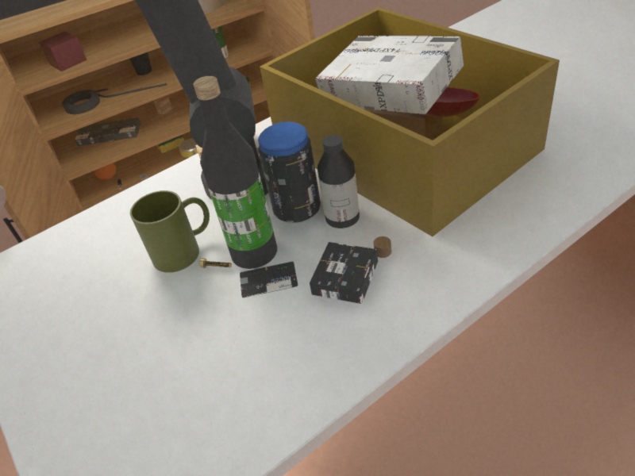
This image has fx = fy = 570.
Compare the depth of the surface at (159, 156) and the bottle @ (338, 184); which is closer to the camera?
The nearer one is the bottle @ (338, 184).
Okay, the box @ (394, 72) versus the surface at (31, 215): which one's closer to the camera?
The box @ (394, 72), it seems.
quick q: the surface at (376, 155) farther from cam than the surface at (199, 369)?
Yes
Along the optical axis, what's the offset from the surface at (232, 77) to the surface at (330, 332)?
Estimated -133 mm.
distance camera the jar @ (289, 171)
Somewhere near 878 mm.
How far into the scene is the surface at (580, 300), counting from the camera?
I'd estimate 1635 mm.
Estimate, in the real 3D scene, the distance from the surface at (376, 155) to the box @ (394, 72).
About 135 mm.
